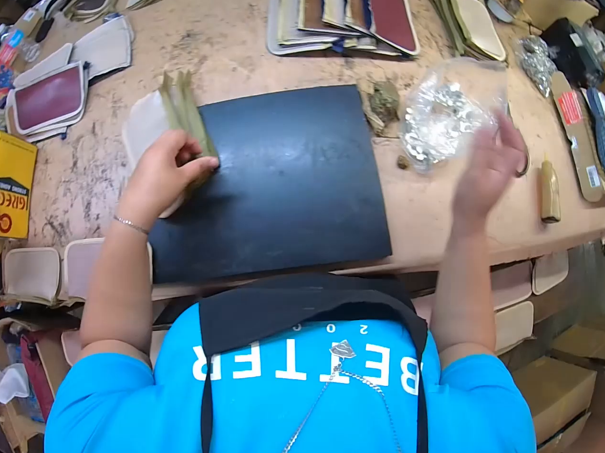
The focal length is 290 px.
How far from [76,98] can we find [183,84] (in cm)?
27.7

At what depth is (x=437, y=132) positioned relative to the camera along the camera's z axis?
1.559 feet

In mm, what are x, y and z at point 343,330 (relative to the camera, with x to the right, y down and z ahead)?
(41, 99, 266)

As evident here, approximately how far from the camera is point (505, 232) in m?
0.472

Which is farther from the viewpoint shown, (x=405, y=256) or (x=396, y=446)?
(x=405, y=256)

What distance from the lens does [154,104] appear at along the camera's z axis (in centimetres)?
42.1

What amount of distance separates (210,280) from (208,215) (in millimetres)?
101

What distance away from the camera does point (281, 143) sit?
450mm

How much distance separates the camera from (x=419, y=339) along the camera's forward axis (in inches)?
10.30

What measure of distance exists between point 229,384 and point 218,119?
398 millimetres

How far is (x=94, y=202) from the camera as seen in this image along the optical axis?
18.03 inches

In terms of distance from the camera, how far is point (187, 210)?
1.433ft

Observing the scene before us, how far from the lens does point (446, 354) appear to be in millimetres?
324

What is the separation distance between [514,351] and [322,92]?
1.542 metres

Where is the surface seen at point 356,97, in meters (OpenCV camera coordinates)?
(0.095, -0.221, 0.463)

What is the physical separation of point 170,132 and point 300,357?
0.990ft

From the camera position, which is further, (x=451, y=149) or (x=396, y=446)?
(x=451, y=149)

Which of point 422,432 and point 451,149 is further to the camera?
point 451,149

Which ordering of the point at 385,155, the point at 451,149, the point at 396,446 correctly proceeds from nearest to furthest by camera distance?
1. the point at 396,446
2. the point at 451,149
3. the point at 385,155

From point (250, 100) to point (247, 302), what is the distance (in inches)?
13.24

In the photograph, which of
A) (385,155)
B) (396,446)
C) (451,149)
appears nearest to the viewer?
(396,446)

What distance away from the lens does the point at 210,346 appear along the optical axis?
0.791ft

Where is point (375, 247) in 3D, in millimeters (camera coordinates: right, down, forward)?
(112, 32, 439)
